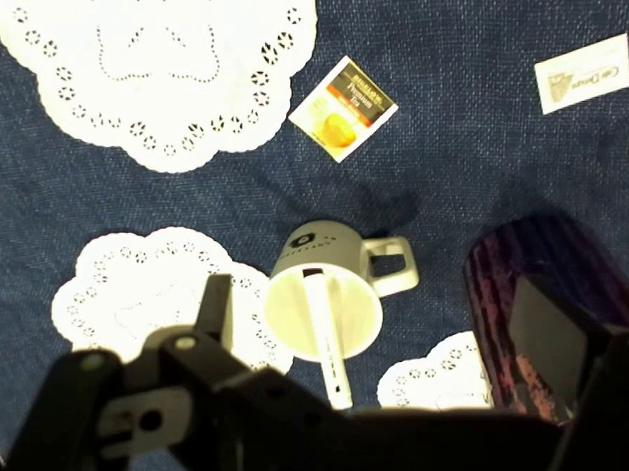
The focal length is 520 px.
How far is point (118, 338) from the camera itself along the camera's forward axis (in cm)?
53.9

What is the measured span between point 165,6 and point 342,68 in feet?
0.45

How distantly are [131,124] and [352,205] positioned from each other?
196mm

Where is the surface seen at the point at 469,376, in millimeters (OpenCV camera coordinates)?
(157, 144, 545)

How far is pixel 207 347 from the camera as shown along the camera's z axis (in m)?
0.11

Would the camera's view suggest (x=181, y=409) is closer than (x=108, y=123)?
Yes

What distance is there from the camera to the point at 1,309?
53.6 cm

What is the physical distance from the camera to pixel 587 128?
40.4 centimetres

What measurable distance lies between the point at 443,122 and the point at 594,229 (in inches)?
6.36

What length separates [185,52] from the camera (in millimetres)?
385

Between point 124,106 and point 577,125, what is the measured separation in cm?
34.9

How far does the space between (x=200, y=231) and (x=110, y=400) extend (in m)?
0.38

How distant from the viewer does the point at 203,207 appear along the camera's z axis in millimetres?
458

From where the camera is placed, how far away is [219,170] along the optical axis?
438 millimetres

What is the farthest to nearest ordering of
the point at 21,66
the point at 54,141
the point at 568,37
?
1. the point at 54,141
2. the point at 21,66
3. the point at 568,37

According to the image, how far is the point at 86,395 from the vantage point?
3.71 inches

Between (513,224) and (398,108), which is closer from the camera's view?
(398,108)

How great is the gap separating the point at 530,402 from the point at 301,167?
0.24 metres

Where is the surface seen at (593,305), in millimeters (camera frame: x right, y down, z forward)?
(175, 44, 344)

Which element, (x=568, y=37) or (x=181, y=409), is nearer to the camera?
(x=181, y=409)

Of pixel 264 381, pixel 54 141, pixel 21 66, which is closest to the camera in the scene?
pixel 264 381

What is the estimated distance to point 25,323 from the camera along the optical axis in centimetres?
54.5

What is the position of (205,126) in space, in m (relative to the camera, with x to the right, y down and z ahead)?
(-0.089, -0.089, 0.416)
